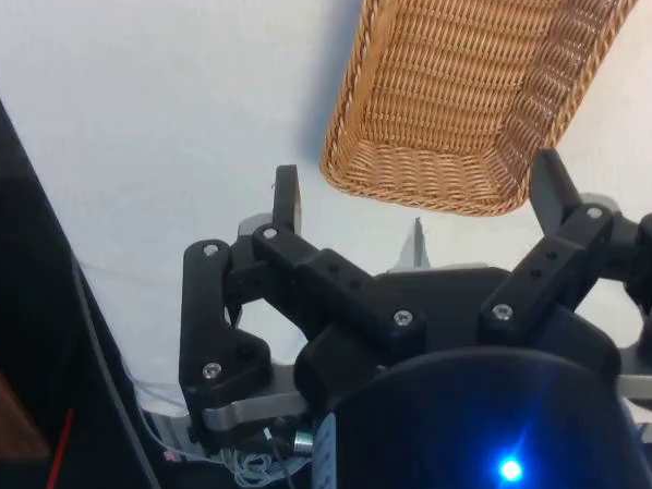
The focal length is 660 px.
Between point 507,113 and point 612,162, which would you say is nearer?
point 507,113

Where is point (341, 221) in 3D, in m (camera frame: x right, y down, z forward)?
(0.017, -0.024, 0.704)

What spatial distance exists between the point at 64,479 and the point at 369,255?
3.026ft

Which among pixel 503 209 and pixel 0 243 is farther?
pixel 0 243

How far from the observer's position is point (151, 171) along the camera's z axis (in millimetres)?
662

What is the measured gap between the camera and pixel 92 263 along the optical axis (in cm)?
75.2

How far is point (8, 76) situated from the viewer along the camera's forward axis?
1.942 ft

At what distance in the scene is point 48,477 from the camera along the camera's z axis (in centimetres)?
132.4

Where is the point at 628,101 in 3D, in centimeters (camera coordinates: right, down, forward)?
(27.4, -12.9, 60.6)

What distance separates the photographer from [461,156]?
2.089 ft

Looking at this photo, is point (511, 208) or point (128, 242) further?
point (128, 242)

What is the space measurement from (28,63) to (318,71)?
0.818 feet

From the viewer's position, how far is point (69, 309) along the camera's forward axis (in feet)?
4.500

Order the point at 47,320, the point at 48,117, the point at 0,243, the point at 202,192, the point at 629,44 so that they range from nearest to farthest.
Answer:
1. the point at 629,44
2. the point at 48,117
3. the point at 202,192
4. the point at 0,243
5. the point at 47,320

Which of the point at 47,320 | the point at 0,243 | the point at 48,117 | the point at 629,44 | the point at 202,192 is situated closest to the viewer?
the point at 629,44

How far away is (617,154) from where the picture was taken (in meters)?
0.646

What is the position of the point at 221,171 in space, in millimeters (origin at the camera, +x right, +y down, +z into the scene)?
(-103, -72, 661)

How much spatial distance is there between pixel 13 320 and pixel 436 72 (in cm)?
114.5

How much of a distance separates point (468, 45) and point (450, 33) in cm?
1.9

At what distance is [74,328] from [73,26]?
0.991 metres

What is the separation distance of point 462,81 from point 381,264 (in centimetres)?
24.1

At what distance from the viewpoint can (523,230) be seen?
0.714m

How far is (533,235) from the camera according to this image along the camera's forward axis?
71.8 centimetres
